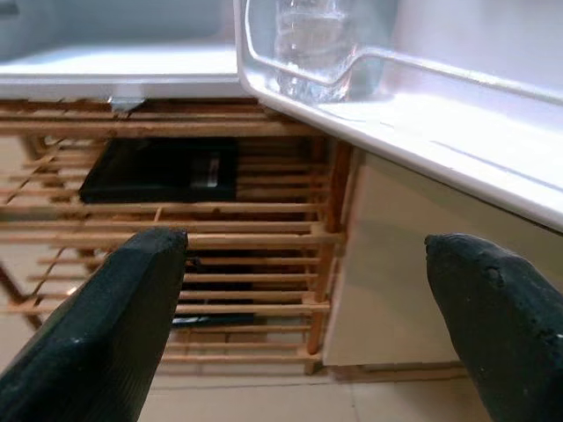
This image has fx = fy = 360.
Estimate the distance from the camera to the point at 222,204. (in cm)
58 cm
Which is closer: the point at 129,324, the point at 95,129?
the point at 129,324
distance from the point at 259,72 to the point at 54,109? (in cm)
30 cm
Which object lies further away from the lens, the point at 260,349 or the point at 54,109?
the point at 260,349
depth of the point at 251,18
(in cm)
29 cm
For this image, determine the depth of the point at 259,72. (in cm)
31 cm
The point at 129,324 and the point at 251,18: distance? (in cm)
29 cm
